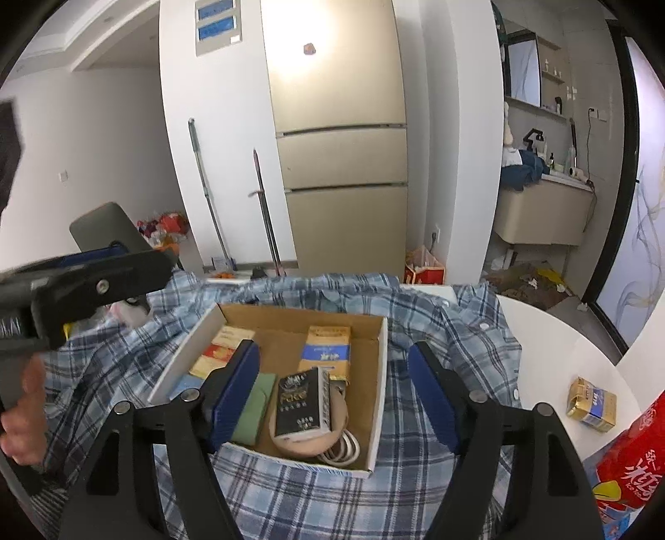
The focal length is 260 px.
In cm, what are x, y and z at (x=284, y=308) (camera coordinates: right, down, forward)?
(-6.1, 4.1, 32.7)

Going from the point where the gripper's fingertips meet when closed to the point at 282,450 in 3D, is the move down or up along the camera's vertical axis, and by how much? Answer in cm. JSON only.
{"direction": "down", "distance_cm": 12.2}

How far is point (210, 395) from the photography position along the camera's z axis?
7.2 cm

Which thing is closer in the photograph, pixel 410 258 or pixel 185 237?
pixel 410 258

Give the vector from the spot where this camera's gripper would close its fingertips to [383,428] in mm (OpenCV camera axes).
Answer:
(52, 117, 94)

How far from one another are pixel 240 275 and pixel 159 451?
169.9cm

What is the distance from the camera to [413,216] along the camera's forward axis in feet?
5.250

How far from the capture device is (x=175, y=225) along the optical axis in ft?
8.255

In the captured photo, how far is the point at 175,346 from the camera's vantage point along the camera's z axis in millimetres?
321

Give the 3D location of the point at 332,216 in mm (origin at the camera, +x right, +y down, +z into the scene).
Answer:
(3, -265, 1096)

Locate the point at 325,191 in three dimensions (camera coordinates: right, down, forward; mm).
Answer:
(-27, -359, 1032)

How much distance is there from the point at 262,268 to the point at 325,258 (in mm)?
811

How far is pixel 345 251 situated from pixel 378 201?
0.926 ft

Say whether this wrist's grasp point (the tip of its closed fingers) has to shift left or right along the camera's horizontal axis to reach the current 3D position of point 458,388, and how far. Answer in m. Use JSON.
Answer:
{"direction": "right", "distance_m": 0.045}

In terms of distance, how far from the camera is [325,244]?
1.178 meters

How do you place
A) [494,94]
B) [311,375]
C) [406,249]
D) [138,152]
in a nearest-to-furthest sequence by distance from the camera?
1. [311,375]
2. [494,94]
3. [406,249]
4. [138,152]

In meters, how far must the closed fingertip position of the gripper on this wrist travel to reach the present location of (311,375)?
0.107

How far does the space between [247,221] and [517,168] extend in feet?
5.483

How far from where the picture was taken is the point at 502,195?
42.17 inches

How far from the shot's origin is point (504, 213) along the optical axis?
3.623ft

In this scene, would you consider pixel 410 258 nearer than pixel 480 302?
No

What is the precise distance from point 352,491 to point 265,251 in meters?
1.754

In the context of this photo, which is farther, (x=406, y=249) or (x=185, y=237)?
(x=185, y=237)

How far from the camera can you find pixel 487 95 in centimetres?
75.4

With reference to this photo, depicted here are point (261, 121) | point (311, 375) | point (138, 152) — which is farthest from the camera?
point (138, 152)

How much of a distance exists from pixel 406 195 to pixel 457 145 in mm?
365

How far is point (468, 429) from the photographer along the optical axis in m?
0.061
